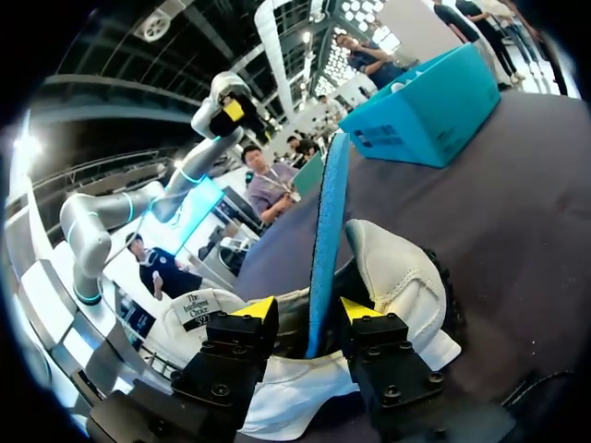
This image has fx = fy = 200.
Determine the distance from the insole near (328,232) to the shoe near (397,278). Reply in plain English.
Taking depth into account, the insole near (328,232) and the shoe near (397,278) are 4.2 cm apart.
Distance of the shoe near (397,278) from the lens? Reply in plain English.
The camera sees the shoe near (397,278) at a depth of 8.7 cm.
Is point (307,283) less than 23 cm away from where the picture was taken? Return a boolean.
False
